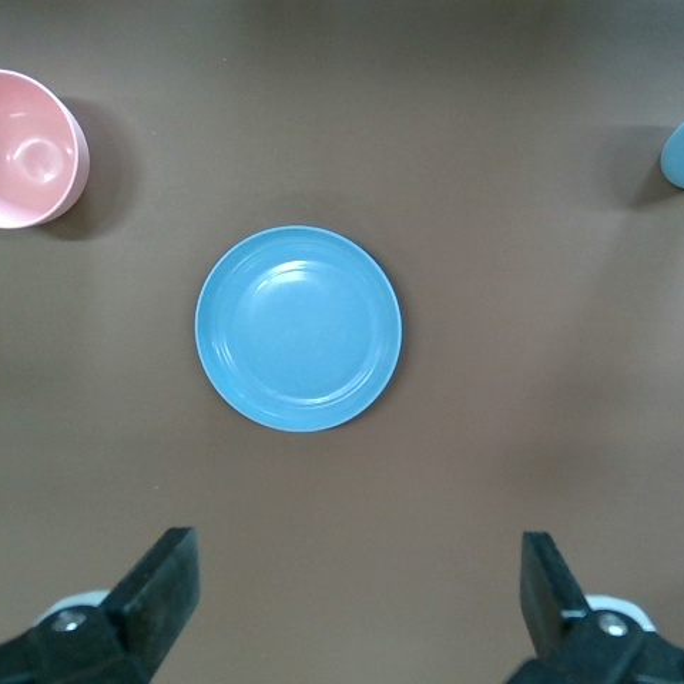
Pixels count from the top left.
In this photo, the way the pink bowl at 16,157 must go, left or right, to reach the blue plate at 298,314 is right.
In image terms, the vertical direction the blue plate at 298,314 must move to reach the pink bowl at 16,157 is up.
